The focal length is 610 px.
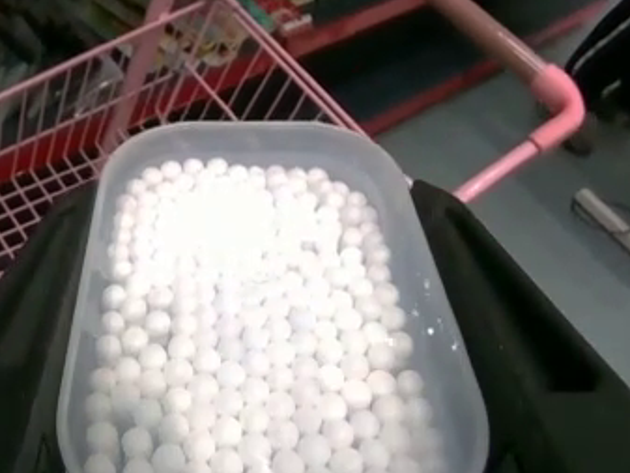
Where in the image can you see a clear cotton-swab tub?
(260, 341)

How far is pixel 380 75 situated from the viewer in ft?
5.786

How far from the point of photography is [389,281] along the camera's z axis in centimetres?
10.6

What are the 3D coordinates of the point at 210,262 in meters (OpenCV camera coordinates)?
(-0.018, 0.005, 0.101)

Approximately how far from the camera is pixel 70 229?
0.321 ft

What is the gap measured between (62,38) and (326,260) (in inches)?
35.69

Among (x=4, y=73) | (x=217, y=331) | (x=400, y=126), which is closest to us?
(x=217, y=331)

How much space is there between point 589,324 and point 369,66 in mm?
866

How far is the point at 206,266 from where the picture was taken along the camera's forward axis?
101mm

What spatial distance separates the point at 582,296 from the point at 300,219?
5.571ft

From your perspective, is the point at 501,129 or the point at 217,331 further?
the point at 501,129

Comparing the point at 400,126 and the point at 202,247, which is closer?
the point at 202,247

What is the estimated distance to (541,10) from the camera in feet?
7.194

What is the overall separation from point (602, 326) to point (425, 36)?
93.4 cm

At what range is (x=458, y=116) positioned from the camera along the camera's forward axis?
191.5 cm

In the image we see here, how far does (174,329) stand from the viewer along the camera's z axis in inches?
3.73

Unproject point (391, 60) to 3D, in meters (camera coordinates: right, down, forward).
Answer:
(0.211, -0.500, 1.809)

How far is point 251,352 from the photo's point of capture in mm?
98
